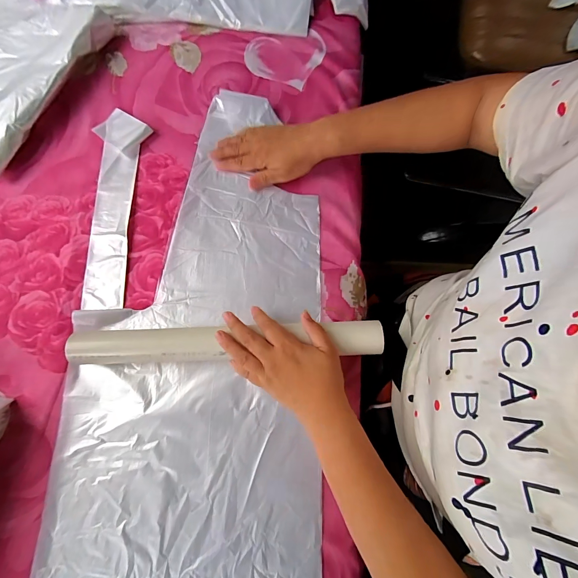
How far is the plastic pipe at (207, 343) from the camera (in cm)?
36.4
